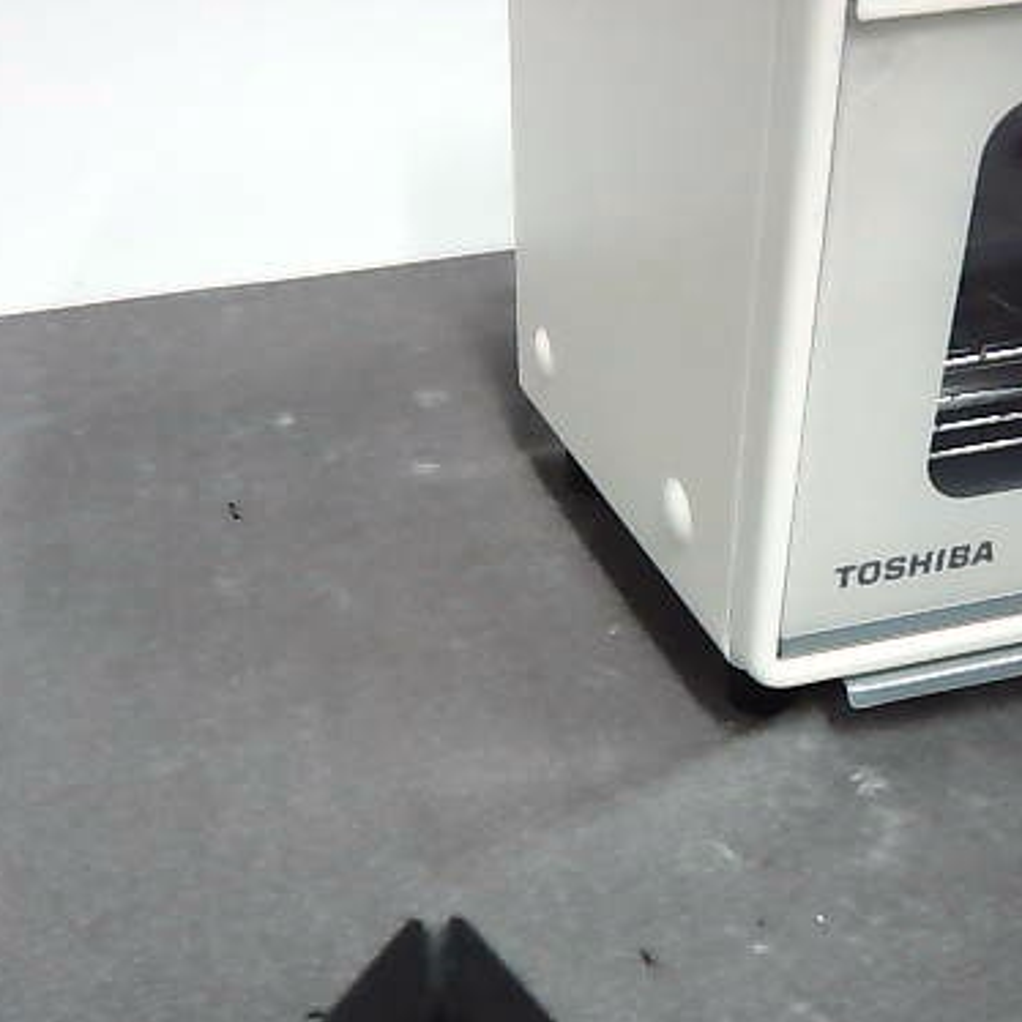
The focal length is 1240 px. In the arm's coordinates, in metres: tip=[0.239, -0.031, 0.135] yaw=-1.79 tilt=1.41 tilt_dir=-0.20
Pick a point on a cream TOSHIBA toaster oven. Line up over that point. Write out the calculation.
Cream TOSHIBA toaster oven: pixel (905, 285)
Going straight down, the gripper lands: below the picture
Error right in the picture ~ 0.096 m
Error up in the picture ~ 0.168 m
Picture right, in the arm's axes = (cos(yaw), sin(yaw)) = (cos(-1.79), sin(-1.79)) = (-0.217, -0.976)
Picture up, in the arm's axes = (-sin(yaw), cos(yaw)) = (0.976, -0.217)
Move = error right * picture right + error up * picture up = 0.096 * (-0.217, -0.976) + 0.168 * (0.976, -0.217) = (0.143, -0.130) m
Target = tip + move = (0.239, -0.031) + (0.143, -0.130) = (0.382, -0.161) m
Length of the move = sqrt(0.143**2 + (-0.130)**2) = 0.193 m
Lined up already (within 0.02 m)? 0.193 >= 0.02, so no
